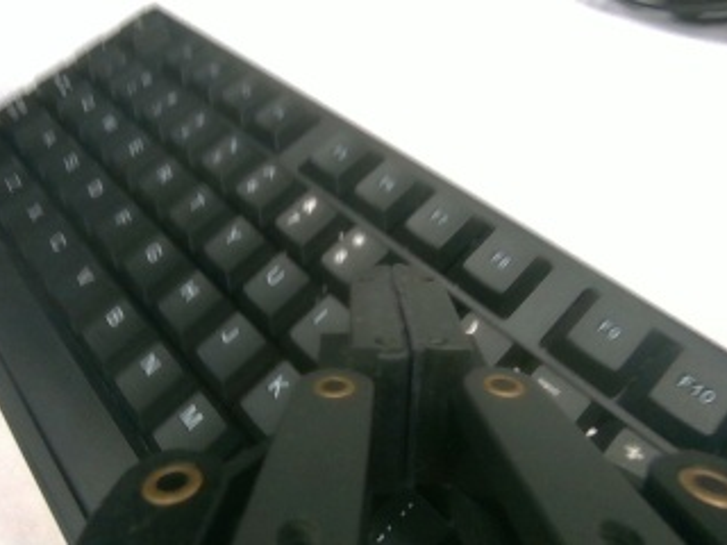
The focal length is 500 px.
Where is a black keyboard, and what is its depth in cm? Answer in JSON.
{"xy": [151, 221], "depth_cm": 14.6}
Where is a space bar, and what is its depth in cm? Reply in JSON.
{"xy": [87, 446], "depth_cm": 11.5}
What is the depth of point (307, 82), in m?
0.201
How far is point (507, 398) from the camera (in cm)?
6.7
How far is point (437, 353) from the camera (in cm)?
7.4
